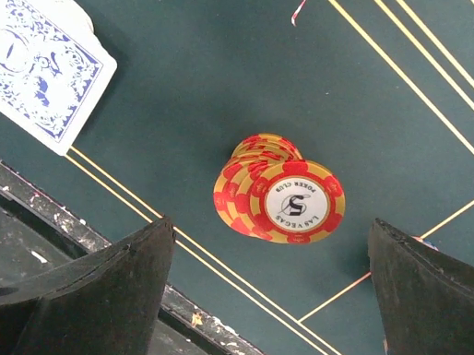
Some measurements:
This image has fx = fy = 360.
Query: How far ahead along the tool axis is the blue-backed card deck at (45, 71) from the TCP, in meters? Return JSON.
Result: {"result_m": 0.065}
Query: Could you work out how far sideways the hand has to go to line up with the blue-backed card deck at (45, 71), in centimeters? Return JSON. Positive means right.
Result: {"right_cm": -10.5}
